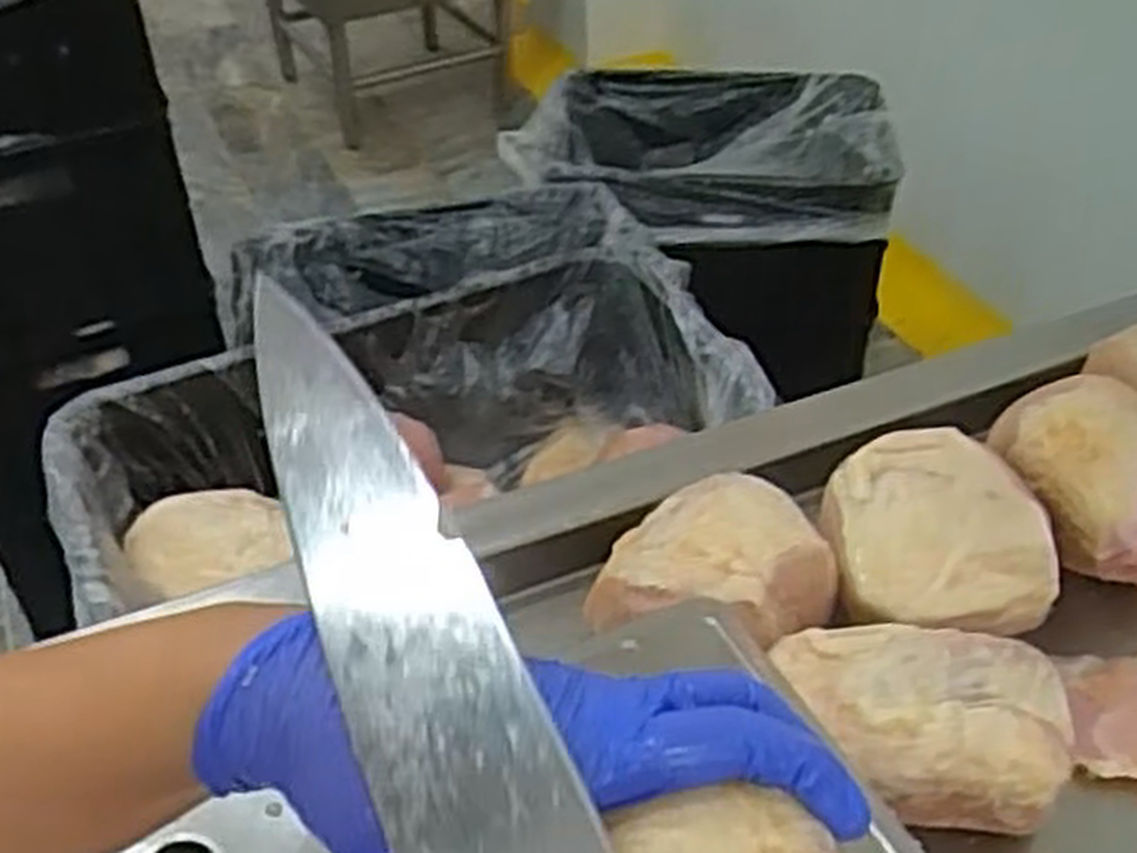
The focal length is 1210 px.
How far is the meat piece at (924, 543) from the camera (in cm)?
66.5
